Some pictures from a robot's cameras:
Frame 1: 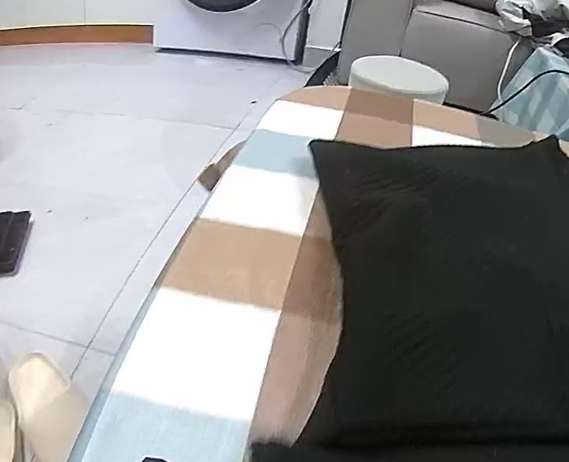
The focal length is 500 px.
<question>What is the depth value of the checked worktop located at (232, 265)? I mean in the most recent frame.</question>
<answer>315 mm</answer>
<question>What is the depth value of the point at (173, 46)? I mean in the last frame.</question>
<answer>2290 mm</answer>
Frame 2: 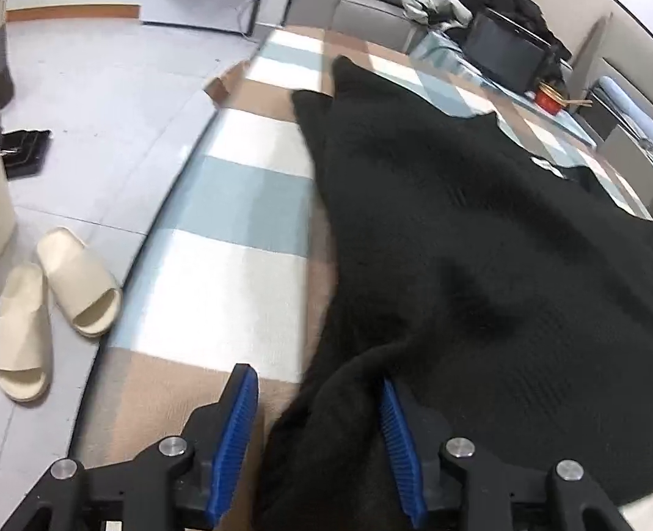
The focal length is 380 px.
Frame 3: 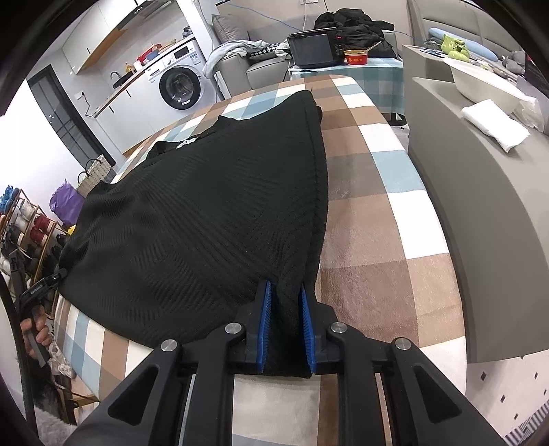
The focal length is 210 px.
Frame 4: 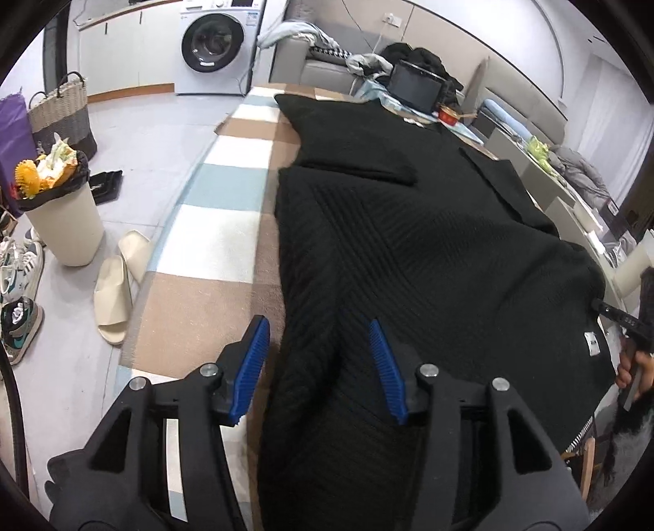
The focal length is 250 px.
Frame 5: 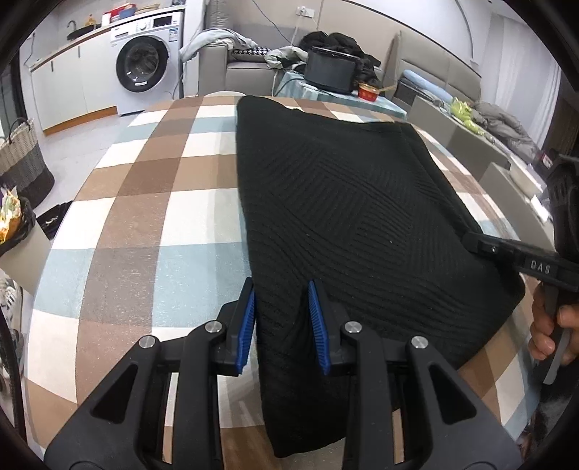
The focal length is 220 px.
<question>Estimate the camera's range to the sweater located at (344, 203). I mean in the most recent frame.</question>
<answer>205 mm</answer>
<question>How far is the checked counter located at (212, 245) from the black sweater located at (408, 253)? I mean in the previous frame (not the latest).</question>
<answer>156 mm</answer>
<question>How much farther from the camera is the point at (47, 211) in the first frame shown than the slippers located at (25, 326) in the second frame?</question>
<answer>715 mm</answer>
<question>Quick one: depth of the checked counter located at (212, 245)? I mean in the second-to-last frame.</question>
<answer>192 mm</answer>
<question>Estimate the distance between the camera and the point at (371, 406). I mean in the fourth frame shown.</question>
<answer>125 mm</answer>
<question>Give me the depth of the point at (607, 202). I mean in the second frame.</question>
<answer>406 mm</answer>
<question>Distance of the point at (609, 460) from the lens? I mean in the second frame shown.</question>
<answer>150 mm</answer>
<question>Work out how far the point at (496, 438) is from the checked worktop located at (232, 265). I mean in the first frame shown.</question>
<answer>188 mm</answer>
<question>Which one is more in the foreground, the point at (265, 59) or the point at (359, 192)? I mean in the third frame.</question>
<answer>the point at (359, 192)</answer>
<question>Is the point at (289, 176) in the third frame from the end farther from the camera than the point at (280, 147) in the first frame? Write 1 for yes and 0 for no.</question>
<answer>0</answer>
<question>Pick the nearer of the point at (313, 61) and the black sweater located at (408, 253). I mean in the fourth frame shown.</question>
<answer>the black sweater located at (408, 253)</answer>
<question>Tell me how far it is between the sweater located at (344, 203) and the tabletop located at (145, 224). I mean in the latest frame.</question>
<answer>190 mm</answer>
